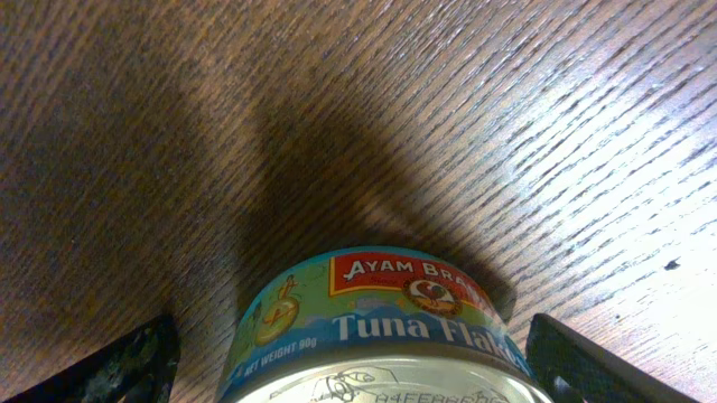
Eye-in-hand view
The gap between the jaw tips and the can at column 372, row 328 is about 0.033 m.
